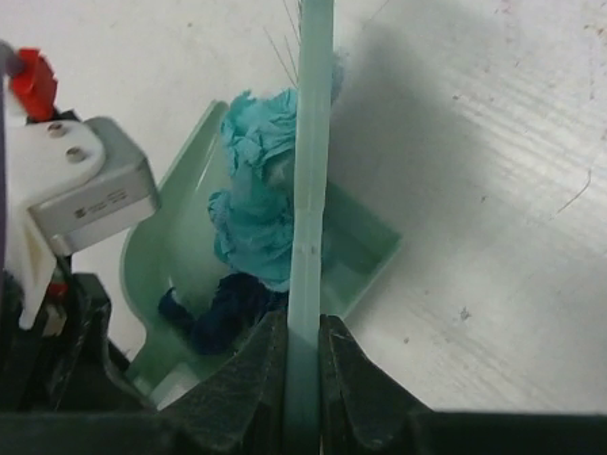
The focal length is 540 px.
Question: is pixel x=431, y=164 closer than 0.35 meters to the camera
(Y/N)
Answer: Y

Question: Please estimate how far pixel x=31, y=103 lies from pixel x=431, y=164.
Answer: 0.165 meters

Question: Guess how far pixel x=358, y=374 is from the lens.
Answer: 0.098 meters

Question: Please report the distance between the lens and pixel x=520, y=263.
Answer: 0.224 meters

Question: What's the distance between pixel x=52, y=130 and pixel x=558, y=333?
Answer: 0.207 meters

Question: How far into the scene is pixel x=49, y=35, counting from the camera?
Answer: 0.420 meters

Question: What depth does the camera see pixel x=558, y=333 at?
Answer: 0.213 meters

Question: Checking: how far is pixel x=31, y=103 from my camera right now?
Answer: 0.187 meters

